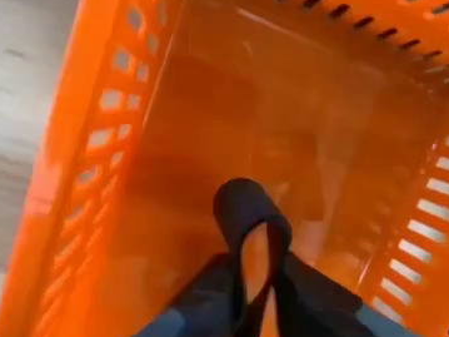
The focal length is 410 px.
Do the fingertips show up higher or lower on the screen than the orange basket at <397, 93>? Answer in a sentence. In the frame, the fingertips appear lower than the orange basket at <397, 93>.
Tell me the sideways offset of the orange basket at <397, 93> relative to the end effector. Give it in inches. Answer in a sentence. Compared with the fingertips, the orange basket at <397, 93> sits off to the side by 1.7 inches right.
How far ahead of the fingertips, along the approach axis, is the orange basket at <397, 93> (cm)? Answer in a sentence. Along where the gripper points, the separation between its tips and the orange basket at <397, 93> is 2.9 centimeters.
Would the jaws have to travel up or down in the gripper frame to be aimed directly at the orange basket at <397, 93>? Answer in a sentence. For pointing at the orange basket at <397, 93>, the required vertical shift in gripper coordinates is up.
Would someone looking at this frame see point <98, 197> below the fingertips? No.
